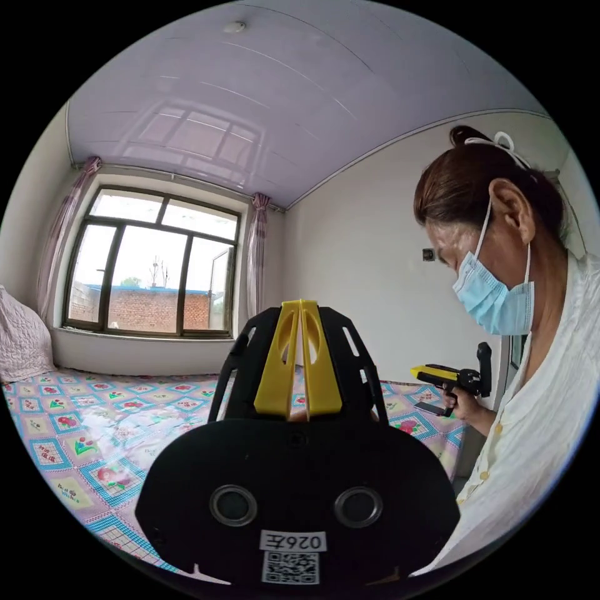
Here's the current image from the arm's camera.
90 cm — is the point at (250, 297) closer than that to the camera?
No.
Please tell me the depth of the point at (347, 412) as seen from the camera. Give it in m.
Roughly 0.061 m.
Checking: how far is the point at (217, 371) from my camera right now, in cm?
Roughly 203.1 cm.
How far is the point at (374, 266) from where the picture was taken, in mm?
Roughly 1662 mm.
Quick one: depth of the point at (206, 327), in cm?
Roughly 221.8 cm.
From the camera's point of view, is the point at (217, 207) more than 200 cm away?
Yes.
